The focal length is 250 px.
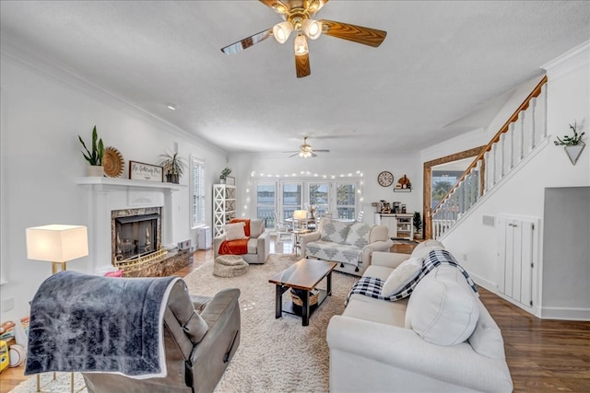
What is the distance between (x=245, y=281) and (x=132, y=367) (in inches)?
108

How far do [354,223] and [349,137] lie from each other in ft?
6.54

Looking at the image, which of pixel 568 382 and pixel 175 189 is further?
pixel 175 189

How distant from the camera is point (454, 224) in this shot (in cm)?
432

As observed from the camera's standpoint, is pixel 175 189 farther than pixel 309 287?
Yes

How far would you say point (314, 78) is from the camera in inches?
112

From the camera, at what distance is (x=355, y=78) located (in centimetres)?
285

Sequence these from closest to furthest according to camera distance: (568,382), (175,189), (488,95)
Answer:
(568,382)
(488,95)
(175,189)

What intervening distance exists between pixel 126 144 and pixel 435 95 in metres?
4.51

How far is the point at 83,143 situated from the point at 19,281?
1.59 m

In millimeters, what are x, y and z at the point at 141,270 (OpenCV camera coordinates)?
(-2200, 1057, 3521)

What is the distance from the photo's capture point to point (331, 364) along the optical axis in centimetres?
154

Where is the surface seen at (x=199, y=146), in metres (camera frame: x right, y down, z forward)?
(-2.32, -1.21, 5.98)

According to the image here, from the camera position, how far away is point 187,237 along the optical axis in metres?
5.39

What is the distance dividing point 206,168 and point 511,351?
6.36 metres

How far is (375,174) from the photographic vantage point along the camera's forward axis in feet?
25.6

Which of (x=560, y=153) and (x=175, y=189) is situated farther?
(x=175, y=189)

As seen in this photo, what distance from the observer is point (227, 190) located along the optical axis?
276 inches

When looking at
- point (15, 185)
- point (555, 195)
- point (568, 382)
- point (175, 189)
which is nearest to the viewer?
point (568, 382)

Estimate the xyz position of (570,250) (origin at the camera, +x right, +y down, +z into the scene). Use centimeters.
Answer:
(313, 62, 279)

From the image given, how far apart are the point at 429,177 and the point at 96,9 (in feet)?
25.4

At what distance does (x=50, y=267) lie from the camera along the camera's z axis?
2.62m

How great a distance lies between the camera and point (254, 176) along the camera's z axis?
7965mm
